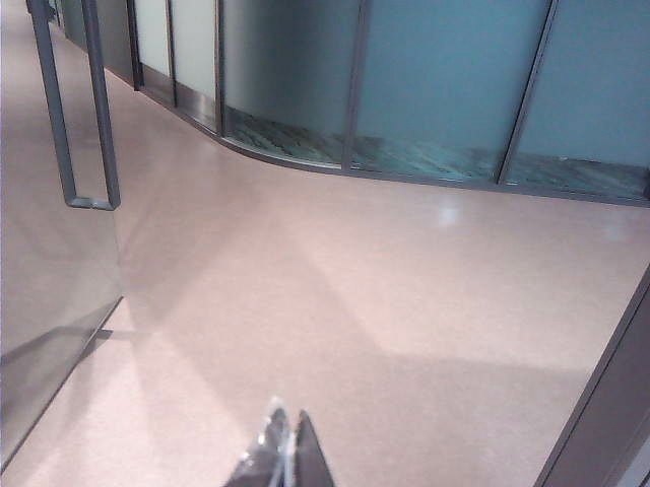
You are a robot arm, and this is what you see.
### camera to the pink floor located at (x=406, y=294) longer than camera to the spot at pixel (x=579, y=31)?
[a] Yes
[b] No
[b] No

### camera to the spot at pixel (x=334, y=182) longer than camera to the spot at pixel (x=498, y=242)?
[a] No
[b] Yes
[b] Yes

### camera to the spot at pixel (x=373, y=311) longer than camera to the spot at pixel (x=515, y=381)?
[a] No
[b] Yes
[b] Yes

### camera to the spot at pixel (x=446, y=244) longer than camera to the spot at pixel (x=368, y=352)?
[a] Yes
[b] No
[a] Yes

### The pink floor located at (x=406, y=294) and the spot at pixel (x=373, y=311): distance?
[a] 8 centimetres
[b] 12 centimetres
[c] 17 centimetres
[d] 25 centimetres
[c] 17 centimetres

